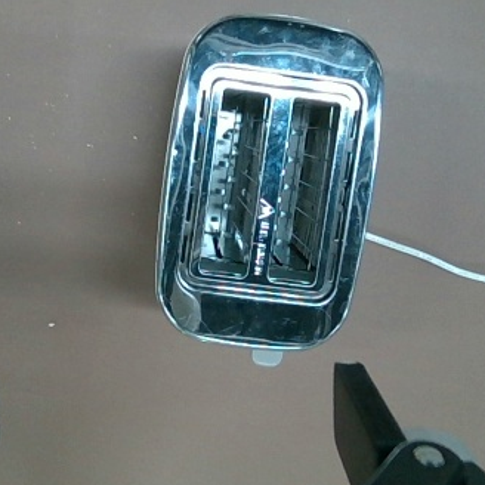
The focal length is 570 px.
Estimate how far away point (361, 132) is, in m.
0.418
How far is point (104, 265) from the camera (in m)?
0.604
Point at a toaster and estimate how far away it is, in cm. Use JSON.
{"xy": [269, 198], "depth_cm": 42.0}
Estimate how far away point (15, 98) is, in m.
0.588
